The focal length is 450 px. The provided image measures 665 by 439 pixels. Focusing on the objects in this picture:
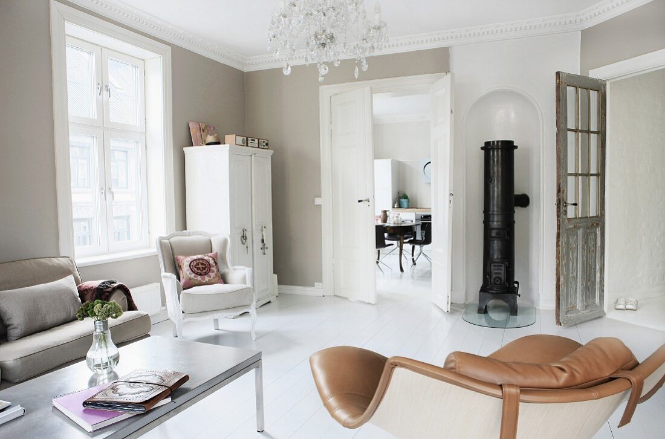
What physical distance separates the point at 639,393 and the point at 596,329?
10.8 feet

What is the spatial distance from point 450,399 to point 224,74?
499cm

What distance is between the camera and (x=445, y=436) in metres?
1.29

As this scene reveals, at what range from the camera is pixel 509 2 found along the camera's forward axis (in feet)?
13.2

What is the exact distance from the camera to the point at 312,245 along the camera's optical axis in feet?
18.2

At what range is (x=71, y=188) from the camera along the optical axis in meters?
3.73

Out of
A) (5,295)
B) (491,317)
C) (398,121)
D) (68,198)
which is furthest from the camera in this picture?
(398,121)

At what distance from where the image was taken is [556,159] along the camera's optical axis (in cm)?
422

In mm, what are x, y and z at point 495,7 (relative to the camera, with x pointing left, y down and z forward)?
(-1508, -1962, 4156)

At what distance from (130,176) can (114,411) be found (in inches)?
127

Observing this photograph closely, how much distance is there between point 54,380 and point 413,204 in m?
8.30

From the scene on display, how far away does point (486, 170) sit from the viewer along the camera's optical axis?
14.7 feet

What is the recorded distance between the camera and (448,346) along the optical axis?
3.62 meters

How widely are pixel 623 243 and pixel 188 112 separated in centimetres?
503

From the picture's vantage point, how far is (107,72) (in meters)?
4.18

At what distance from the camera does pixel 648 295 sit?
515 cm

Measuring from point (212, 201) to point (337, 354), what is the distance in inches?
121

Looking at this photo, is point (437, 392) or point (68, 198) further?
point (68, 198)

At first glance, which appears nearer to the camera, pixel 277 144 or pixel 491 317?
pixel 491 317

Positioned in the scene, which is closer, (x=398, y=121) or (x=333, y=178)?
(x=333, y=178)

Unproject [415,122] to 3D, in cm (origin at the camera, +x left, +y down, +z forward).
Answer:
(-178, -208, 961)

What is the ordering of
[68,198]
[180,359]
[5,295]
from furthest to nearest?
[68,198] > [5,295] > [180,359]

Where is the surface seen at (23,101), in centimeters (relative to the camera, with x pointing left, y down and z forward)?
(225, -86, 328)
